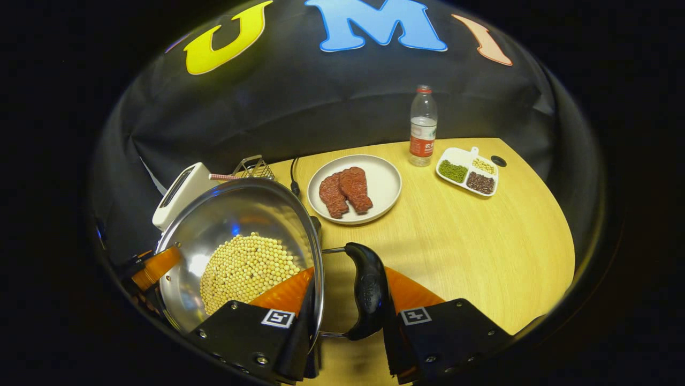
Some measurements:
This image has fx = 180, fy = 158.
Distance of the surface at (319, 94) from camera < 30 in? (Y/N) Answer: Y
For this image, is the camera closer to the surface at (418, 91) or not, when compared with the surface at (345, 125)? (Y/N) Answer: Y
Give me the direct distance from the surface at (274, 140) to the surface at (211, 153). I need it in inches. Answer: 9.5
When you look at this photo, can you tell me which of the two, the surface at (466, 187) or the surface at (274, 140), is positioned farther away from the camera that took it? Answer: surface at (274, 140)
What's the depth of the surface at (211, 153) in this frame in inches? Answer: 17.3
